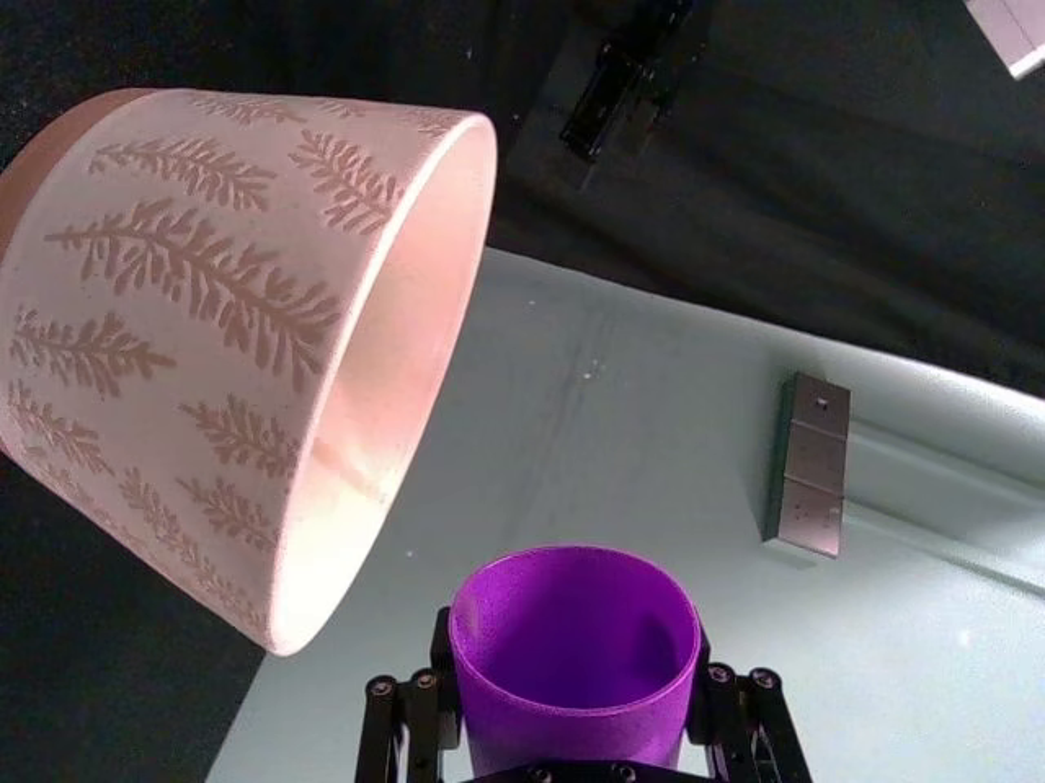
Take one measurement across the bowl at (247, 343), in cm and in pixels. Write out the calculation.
Actual span ≈ 9.9 cm
Opposite edges: (205, 606), (256, 95)
Apparent span = √((256 - 205)² + (606 - 95)²) = 514 px
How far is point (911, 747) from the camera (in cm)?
76.2
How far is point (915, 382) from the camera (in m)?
0.965
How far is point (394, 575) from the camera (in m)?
0.754
